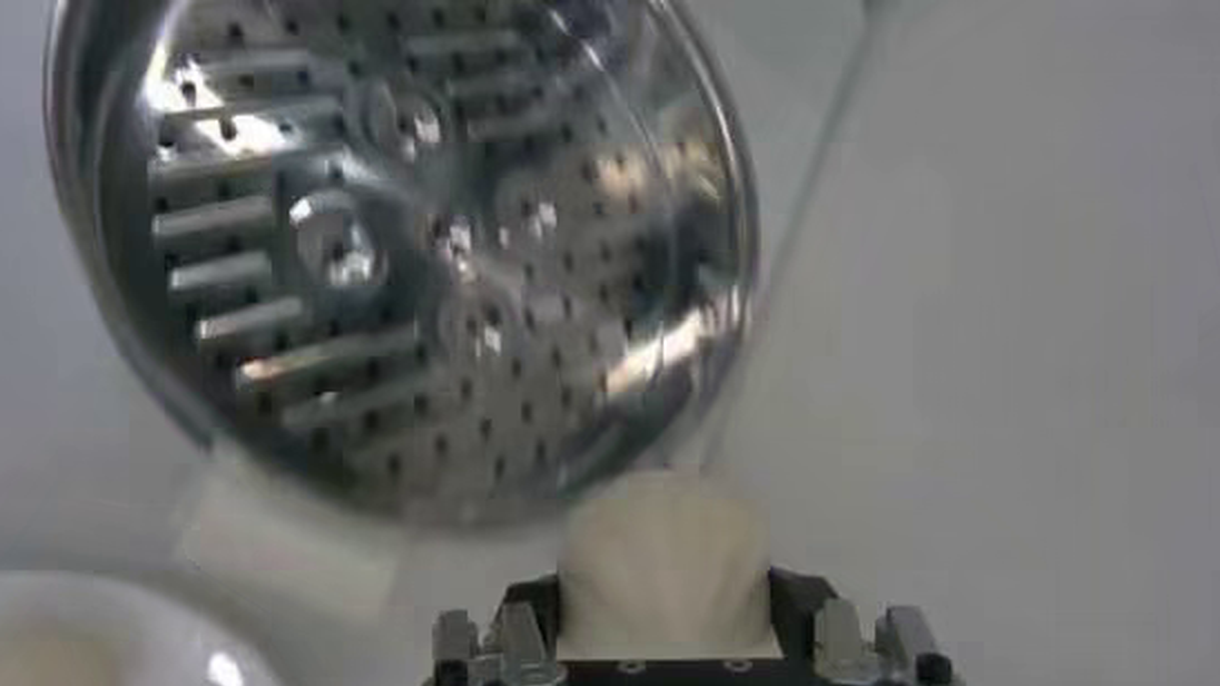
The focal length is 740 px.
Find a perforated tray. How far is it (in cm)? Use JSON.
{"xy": [395, 246], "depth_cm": 35.8}
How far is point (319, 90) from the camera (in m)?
0.345
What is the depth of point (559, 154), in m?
0.398
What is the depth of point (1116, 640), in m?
0.326
